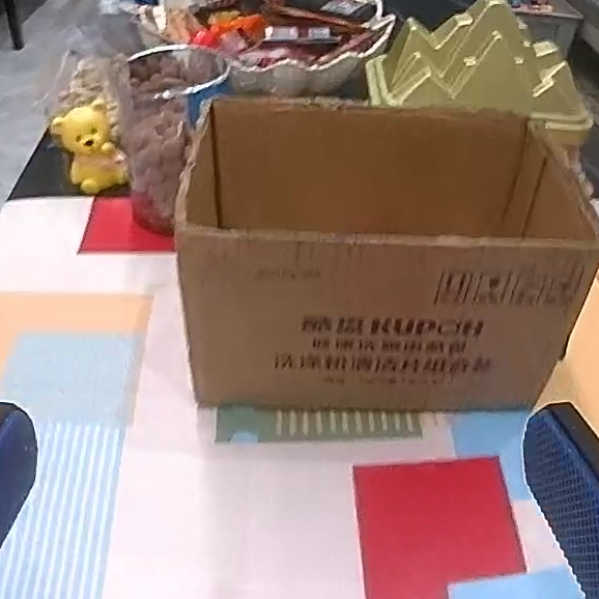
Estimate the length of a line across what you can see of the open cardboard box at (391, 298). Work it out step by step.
Real span: about 20.7 cm
Endpoints: (390, 412), (393, 105)
Apparent span = sqrt((393 - 390)^2 + (412 - 105)^2) = 307 px
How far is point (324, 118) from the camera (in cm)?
43.2
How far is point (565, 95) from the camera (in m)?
0.521
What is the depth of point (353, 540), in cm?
33.5
